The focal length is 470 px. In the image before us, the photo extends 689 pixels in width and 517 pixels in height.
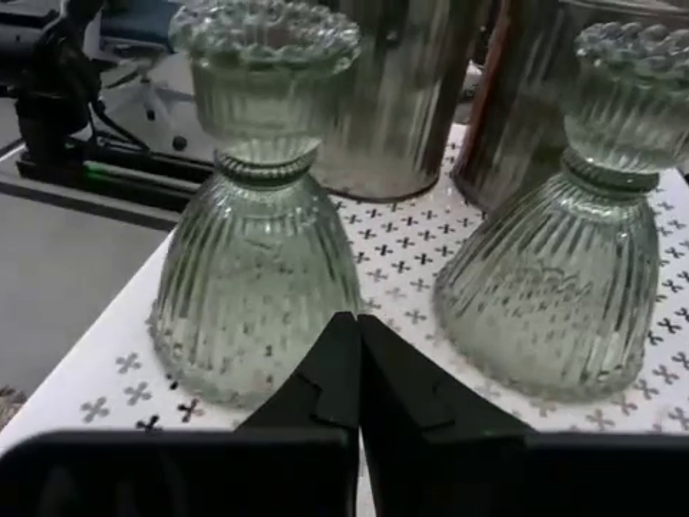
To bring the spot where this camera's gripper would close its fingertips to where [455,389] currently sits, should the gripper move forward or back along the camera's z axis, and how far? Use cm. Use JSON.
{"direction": "back", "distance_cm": 3.9}

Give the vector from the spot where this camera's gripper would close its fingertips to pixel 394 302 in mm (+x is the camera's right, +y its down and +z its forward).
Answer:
(13, -3, 54)

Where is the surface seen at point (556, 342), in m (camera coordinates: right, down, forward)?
(0.063, 0.025, 0.142)

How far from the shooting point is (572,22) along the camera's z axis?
164 mm

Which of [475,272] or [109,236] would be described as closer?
[475,272]

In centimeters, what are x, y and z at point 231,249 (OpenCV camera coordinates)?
(-2.9, -0.2, 11.8)

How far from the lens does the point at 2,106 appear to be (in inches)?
94.51

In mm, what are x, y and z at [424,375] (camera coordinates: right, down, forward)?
(13, 19, 75)

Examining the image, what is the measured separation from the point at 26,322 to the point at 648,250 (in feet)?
5.296

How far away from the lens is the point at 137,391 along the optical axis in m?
0.125

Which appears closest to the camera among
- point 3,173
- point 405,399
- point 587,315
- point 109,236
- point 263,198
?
point 405,399

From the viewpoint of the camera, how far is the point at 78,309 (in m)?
1.408

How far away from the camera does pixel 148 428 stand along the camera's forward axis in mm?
117

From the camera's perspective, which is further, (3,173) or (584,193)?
(3,173)

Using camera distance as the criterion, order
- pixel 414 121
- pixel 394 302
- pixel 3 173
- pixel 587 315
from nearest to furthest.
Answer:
pixel 587 315
pixel 394 302
pixel 414 121
pixel 3 173

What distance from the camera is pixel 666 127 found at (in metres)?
0.115

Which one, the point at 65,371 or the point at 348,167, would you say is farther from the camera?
the point at 348,167

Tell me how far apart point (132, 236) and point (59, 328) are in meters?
0.465

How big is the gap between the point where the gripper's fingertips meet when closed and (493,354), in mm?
58

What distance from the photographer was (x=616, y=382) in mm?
146

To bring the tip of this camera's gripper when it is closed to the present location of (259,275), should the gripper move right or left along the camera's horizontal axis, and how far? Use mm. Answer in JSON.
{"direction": "left", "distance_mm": 26}

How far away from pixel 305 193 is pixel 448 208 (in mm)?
110

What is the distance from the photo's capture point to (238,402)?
0.127 m

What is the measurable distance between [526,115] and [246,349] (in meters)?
0.143

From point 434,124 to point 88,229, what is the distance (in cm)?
181.2

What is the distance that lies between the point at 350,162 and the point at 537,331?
0.102m

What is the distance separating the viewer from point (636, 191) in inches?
5.19
